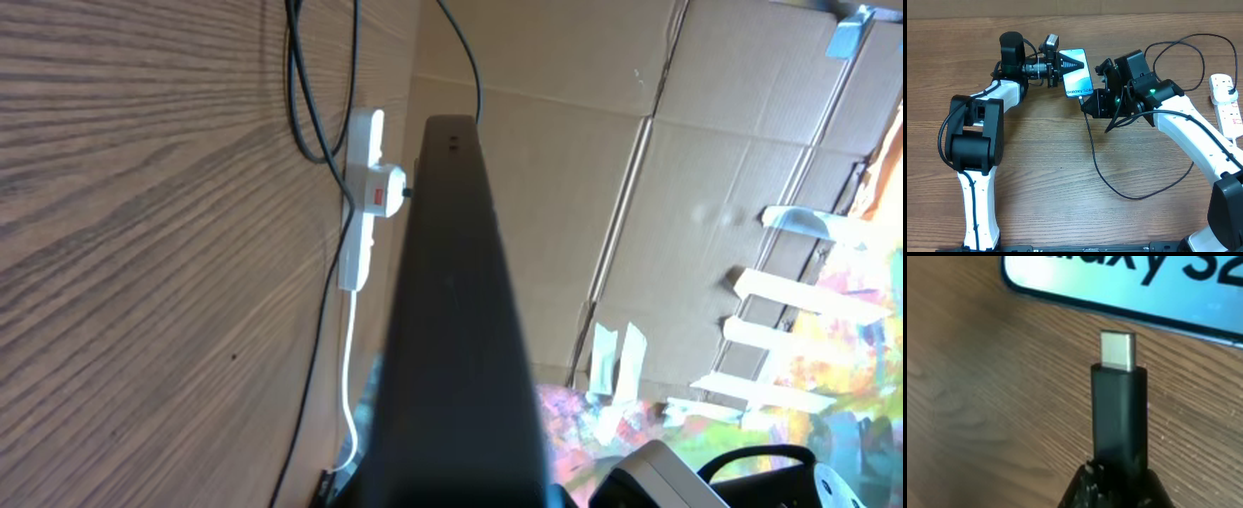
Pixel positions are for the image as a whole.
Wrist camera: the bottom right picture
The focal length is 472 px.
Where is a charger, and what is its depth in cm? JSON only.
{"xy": [1122, 408], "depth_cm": 8.8}
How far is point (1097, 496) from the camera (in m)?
0.076
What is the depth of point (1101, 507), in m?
0.073
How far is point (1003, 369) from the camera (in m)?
0.358
